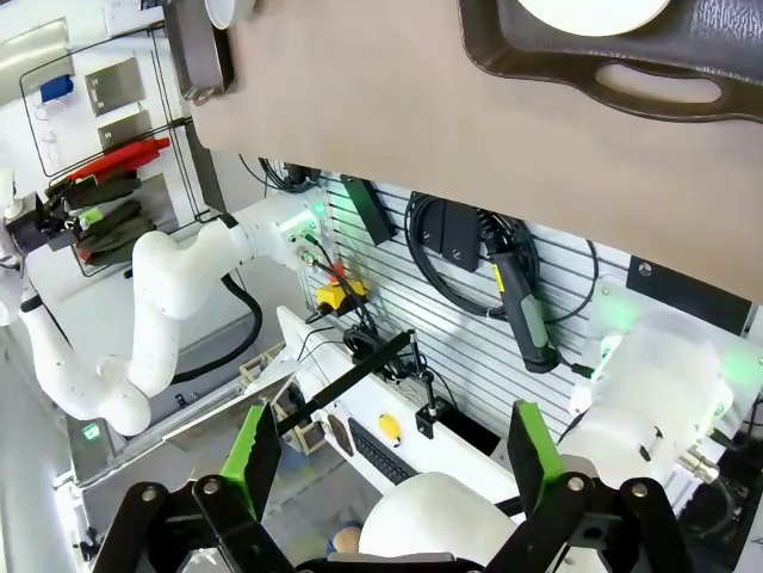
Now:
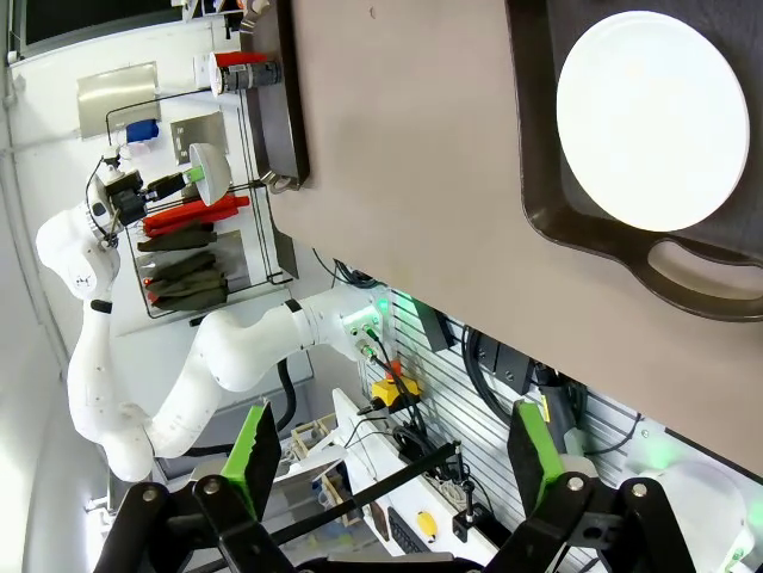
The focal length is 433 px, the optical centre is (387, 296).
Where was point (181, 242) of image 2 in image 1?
[106, 194]
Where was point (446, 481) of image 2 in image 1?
[403, 379]
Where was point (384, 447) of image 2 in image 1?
[336, 355]
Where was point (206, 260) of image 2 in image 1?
[133, 209]
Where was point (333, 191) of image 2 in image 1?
[260, 88]
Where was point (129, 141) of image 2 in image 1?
[44, 101]
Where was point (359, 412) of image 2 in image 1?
[306, 321]
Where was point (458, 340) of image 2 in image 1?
[400, 229]
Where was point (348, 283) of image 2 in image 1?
[281, 189]
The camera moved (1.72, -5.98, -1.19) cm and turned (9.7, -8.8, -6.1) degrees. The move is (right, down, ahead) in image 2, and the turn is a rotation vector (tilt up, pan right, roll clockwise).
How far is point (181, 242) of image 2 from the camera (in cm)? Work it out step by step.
In image 1: (106, 194)
Lens distortion: too large to triangulate
Estimated depth: about 409.9 cm
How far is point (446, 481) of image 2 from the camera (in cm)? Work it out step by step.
In image 1: (403, 379)
Lens distortion: too large to triangulate
Estimated depth: about 87.8 cm
